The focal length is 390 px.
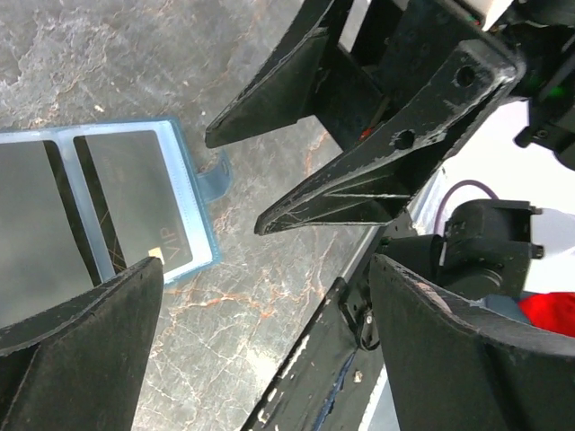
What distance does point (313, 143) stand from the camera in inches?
15.34

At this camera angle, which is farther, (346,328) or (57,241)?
(346,328)

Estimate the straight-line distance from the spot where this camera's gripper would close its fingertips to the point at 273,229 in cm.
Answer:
4.6

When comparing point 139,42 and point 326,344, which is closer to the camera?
point 139,42

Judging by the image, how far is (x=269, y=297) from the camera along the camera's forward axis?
307 millimetres

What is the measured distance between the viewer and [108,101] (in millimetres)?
228

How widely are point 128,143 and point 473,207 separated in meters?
0.311

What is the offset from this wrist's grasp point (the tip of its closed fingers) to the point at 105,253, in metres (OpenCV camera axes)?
(-0.087, 0.001, 0.051)

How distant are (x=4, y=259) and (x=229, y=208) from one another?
0.151m

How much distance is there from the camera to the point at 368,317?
389 millimetres

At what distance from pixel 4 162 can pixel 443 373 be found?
193 millimetres

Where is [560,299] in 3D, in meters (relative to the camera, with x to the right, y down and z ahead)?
(0.453, 0.140, 0.662)

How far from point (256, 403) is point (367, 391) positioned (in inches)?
5.79

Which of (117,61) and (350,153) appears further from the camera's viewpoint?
(117,61)

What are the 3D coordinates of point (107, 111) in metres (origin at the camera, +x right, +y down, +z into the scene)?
(-0.108, -0.062, 0.227)

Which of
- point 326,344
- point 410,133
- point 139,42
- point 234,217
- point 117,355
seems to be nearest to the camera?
point 117,355

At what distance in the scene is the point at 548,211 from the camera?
352mm

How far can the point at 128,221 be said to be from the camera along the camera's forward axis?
212 millimetres

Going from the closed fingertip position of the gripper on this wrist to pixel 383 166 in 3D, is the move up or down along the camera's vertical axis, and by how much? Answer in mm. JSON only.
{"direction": "up", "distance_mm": 43}

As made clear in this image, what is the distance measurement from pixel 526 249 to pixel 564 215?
0.053 m

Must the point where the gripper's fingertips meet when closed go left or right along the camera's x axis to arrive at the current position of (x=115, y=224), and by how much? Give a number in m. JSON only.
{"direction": "left", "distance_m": 0.084}

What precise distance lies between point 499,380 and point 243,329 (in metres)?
0.232

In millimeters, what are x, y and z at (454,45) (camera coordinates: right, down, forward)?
(70, -72, 166)

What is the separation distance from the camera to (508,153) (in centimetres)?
62.2

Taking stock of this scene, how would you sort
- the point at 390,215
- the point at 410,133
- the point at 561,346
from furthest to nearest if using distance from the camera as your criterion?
the point at 390,215 → the point at 410,133 → the point at 561,346

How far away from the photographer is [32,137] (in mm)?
182

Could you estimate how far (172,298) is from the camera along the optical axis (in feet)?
0.790
